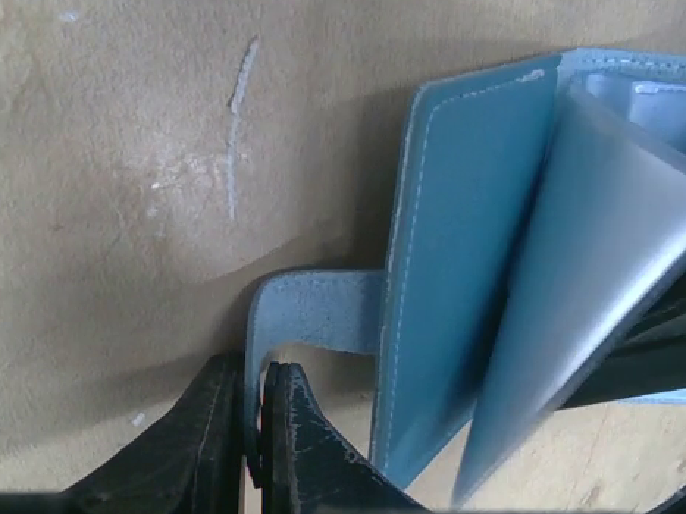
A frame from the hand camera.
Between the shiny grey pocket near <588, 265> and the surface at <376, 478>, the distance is 7.5 cm.
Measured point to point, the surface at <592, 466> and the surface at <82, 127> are 25.5 cm apart.
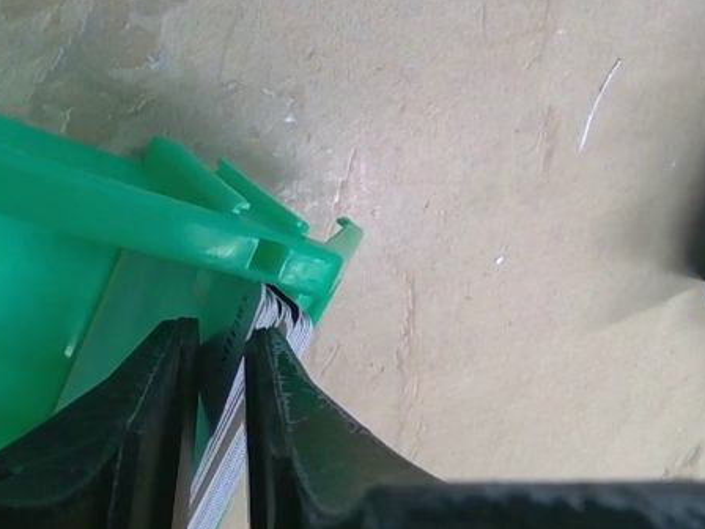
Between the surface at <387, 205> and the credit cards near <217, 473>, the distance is 12.6 cm.
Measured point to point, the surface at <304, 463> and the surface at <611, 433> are 33.2 cm apart.
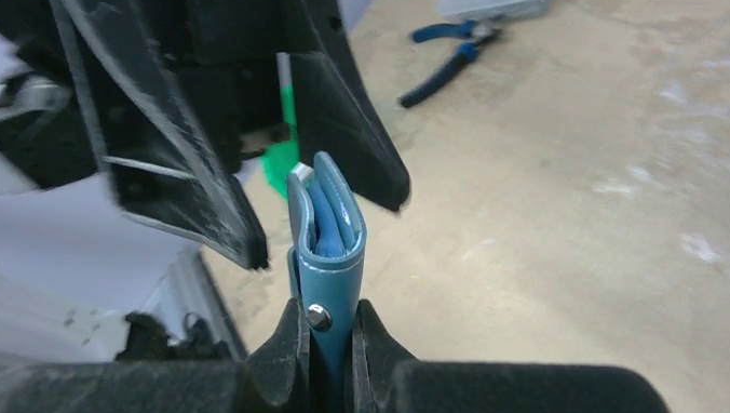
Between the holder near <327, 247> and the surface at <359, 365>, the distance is 3.4 cm.
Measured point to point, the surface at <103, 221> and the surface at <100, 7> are 70.8 cm apart.
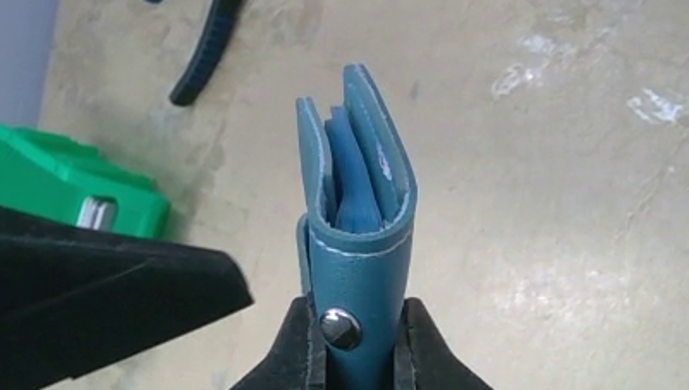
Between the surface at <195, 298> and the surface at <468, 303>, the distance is 21.9 cm.
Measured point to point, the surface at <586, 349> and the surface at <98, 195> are 34.5 cm apart.
